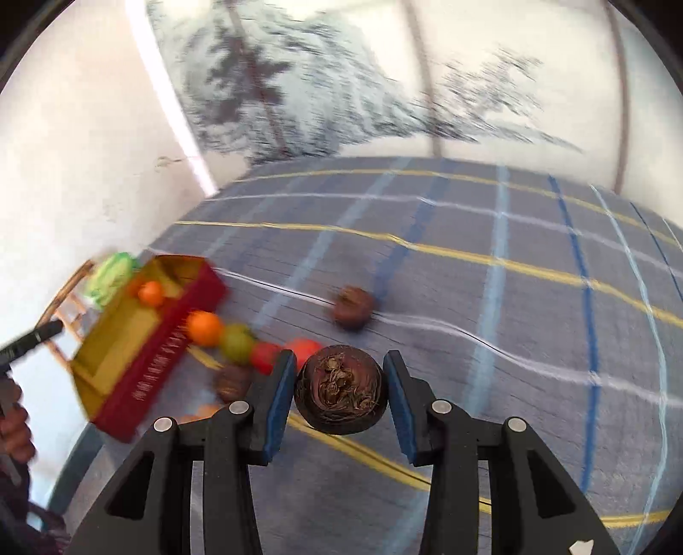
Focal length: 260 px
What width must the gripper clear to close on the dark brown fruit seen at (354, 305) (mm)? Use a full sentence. The span of the dark brown fruit seen at (354, 305) from edge to edge is 33 millimeters.
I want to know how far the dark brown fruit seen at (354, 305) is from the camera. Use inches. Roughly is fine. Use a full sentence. The camera sees the dark brown fruit seen at (354, 305) at a depth of 8 inches.
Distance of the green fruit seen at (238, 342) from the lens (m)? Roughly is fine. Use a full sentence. The green fruit seen at (238, 342) lies at roughly 0.20 meters from the camera.
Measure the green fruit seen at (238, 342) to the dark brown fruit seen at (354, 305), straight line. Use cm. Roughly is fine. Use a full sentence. The green fruit seen at (238, 342) and the dark brown fruit seen at (354, 305) sit about 10 centimeters from each other.
